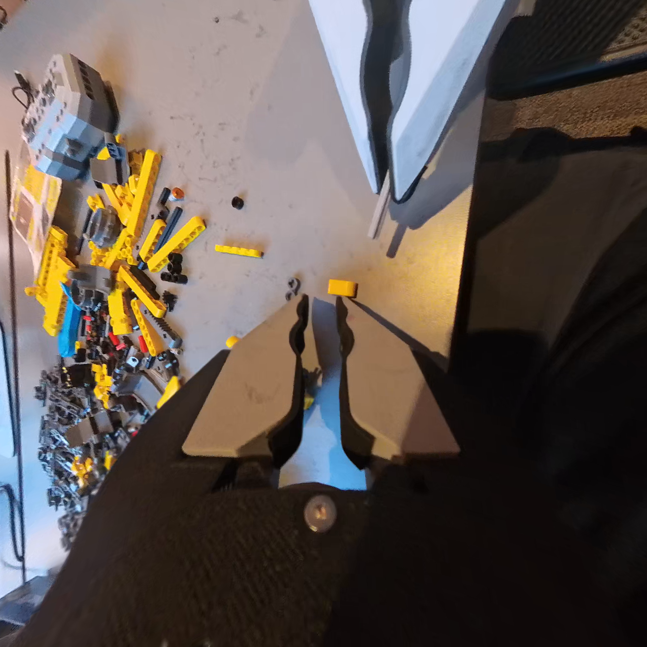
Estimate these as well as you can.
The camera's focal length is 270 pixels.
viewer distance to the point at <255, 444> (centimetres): 6.6
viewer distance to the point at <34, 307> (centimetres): 36.7
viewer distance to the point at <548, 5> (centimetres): 13.0
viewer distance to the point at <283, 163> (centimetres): 16.8
